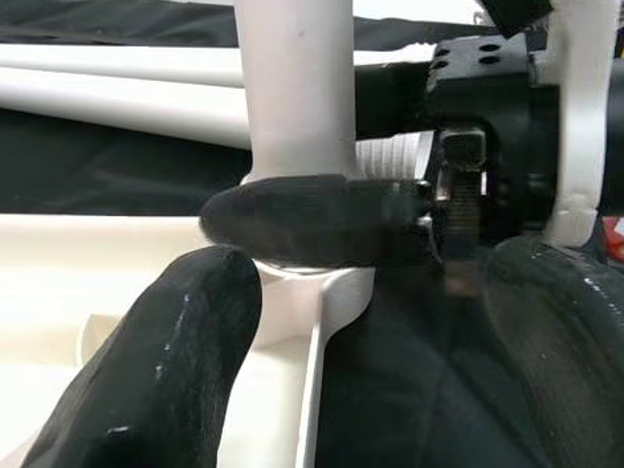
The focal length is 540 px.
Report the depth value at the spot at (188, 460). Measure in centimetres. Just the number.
6.3
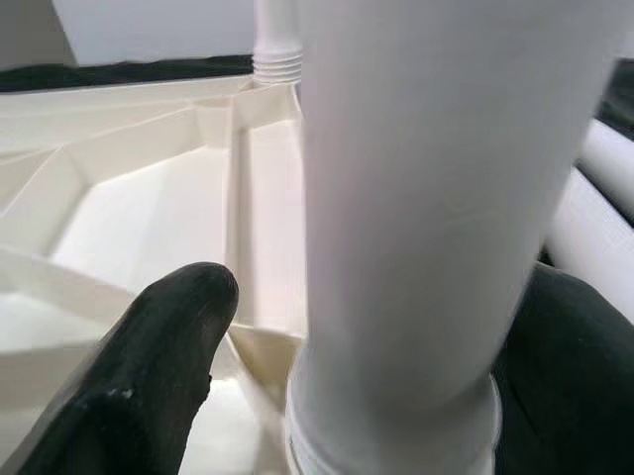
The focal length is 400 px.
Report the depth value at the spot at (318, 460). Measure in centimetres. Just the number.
7.6
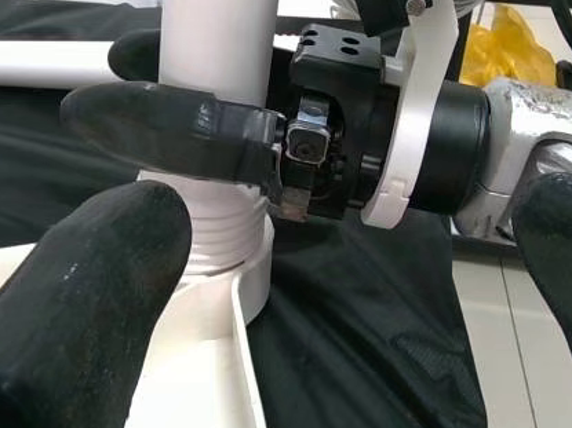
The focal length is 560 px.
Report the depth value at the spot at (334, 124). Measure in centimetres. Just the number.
17.1
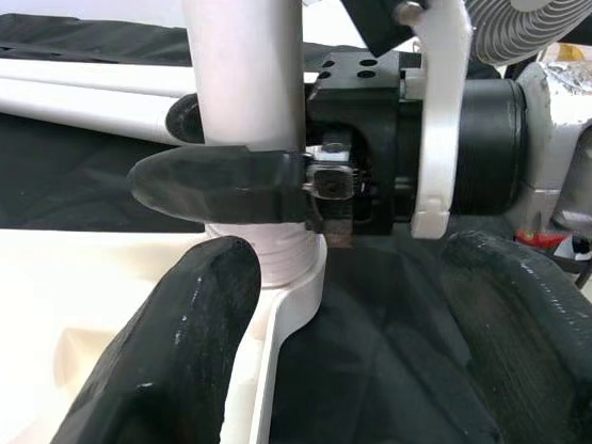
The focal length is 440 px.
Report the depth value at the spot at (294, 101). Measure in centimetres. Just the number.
13.4
